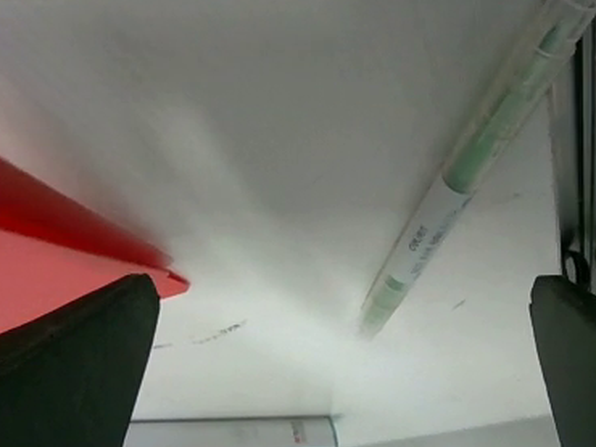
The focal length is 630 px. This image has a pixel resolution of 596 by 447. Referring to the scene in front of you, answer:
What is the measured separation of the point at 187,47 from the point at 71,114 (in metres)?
0.03

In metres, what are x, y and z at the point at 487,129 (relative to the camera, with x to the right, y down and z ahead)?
(0.039, -0.019, 0.125)

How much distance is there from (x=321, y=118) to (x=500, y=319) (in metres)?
0.15

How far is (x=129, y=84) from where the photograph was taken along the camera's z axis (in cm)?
11.9

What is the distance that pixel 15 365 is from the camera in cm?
9.6

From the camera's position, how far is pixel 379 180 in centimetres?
15.1

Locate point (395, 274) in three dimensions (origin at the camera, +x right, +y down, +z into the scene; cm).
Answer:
(2.9, 1.5, 18.3)

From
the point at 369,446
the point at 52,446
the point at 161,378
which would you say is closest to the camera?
the point at 52,446

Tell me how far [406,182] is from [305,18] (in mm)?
58

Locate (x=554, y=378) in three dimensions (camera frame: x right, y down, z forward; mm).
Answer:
(54, 33, 128)

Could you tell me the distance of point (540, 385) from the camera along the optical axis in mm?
340

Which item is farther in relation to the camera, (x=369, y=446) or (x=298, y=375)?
(x=369, y=446)

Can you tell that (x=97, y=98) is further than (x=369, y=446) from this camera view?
No

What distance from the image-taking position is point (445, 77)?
0.12 meters

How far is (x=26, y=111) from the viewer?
0.408ft

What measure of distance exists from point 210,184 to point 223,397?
0.19 meters

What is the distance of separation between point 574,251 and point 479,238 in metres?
0.04

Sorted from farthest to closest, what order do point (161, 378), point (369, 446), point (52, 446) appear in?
point (369, 446)
point (161, 378)
point (52, 446)

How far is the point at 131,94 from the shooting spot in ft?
0.40

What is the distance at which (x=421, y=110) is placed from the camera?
0.421 ft

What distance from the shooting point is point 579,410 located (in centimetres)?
11.3

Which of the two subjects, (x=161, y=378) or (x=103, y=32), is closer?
(x=103, y=32)

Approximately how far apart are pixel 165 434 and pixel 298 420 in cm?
7.1
